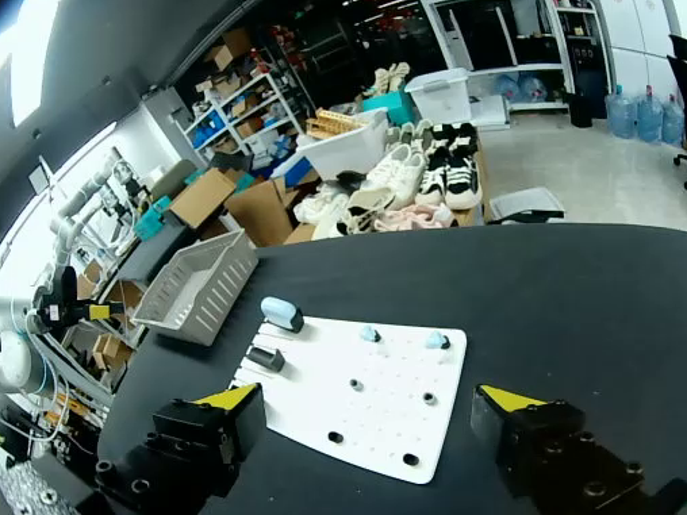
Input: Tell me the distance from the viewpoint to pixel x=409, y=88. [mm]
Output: 1177 millimeters.
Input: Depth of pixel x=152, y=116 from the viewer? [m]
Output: About 3.763 meters from the camera.
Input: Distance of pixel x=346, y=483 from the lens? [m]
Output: About 0.210 meters.
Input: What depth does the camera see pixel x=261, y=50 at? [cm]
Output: The depth is 271.0 centimeters.
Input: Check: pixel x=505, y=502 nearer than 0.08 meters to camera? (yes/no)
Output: No.
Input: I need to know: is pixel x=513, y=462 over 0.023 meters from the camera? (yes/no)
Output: Yes.
